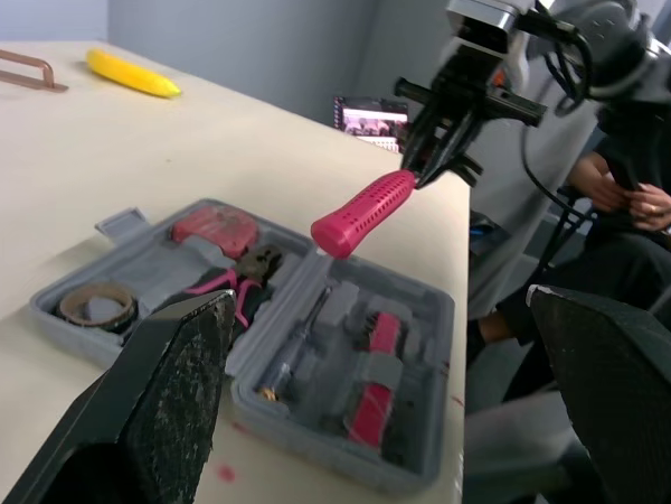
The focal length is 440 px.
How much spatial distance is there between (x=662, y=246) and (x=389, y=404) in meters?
0.942

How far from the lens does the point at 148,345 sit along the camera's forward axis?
0.069 meters

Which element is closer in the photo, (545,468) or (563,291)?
(563,291)

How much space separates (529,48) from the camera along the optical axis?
0.287 metres

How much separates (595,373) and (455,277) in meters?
0.379

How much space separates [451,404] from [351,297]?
104 mm

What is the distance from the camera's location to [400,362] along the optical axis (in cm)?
28.4

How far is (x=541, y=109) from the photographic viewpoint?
0.927ft

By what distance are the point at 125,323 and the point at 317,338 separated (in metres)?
0.118

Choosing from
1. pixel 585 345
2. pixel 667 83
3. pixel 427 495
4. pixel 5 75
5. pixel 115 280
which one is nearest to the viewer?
pixel 585 345

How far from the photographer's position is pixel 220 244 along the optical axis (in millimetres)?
346

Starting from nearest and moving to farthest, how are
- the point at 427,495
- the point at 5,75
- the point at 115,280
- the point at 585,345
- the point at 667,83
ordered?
1. the point at 585,345
2. the point at 427,495
3. the point at 115,280
4. the point at 667,83
5. the point at 5,75

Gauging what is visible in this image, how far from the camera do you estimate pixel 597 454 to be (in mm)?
76

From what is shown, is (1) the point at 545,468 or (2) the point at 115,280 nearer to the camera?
(2) the point at 115,280

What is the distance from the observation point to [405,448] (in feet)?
0.798

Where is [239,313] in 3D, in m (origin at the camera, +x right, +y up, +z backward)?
(-0.061, -0.040, -0.284)

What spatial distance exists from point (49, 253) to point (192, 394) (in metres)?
0.289

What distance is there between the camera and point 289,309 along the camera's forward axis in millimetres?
300

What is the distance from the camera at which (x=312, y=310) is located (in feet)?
1.025

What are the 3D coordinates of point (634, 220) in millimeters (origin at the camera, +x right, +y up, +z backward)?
(643, 68, -923)

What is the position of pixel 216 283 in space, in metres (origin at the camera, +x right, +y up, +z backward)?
(-0.081, -0.022, -0.300)

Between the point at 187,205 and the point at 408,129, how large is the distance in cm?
22.4
